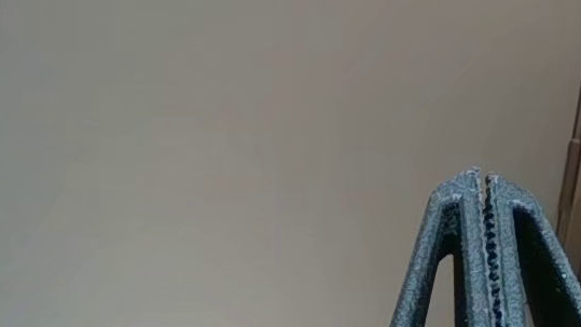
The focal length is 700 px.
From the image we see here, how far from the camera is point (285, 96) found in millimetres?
794

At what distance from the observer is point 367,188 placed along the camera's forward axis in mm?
895

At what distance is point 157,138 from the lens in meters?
0.761

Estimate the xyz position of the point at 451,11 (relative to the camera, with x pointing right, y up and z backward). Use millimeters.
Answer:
(190, 178, -813)

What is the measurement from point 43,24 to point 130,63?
3.28 inches

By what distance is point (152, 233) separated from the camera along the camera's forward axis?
81.2 cm

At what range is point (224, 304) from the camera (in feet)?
2.948

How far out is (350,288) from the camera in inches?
38.00

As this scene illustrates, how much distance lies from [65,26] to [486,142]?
1.777 feet

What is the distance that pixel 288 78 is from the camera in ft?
2.577

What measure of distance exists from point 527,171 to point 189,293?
0.505m

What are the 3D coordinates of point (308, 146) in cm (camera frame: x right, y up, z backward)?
(2.5, 1.9, -83.6)

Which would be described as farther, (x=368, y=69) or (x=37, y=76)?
(x=368, y=69)

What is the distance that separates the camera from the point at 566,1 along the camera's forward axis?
863 mm

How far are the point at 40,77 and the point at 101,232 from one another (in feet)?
0.610

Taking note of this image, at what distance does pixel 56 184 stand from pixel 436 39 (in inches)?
17.50

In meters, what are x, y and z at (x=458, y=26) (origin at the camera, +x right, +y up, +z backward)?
(0.202, 0.164, -0.826)

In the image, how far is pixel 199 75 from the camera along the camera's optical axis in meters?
0.746

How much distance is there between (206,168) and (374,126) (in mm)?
209
